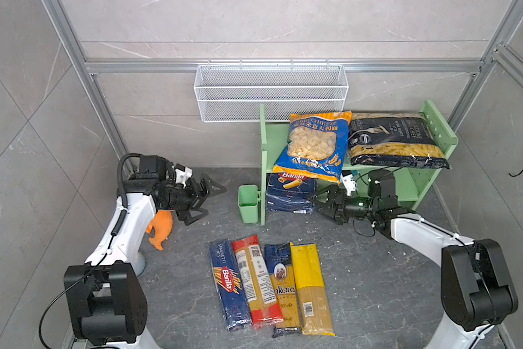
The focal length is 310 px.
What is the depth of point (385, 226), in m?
0.719
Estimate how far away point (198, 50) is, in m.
0.907
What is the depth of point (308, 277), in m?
0.907
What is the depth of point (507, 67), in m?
0.838
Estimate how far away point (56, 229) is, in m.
0.847
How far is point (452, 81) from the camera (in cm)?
99.3
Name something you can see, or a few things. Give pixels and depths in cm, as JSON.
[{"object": "dark penne pasta bag", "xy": [377, 140], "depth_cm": 83.5}, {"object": "blue orecchiette pasta bag", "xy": [317, 143], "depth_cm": 82.3}, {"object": "blue Barilla spaghetti box", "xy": [227, 271], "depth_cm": 90.8}, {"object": "red pasta packet", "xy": [263, 305], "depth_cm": 85.4}, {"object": "green two-tier shelf", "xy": [267, 155], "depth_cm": 79.8}, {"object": "white wire mesh basket", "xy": [217, 85], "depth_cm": 93.5}]
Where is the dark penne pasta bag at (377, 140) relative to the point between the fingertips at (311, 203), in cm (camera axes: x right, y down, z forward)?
17.0, -17.0, -4.6
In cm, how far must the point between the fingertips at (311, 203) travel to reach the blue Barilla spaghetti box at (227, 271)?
31.1
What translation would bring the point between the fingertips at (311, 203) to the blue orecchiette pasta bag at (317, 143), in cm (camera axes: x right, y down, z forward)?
0.7, -15.9, -5.9
